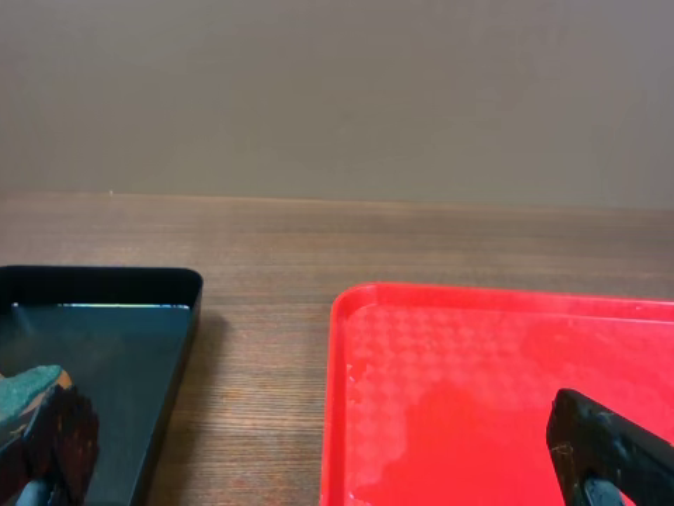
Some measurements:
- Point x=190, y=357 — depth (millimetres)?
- 341 mm
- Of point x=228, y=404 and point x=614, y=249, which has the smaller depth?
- Point x=228, y=404
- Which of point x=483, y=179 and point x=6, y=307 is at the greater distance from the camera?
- Point x=483, y=179
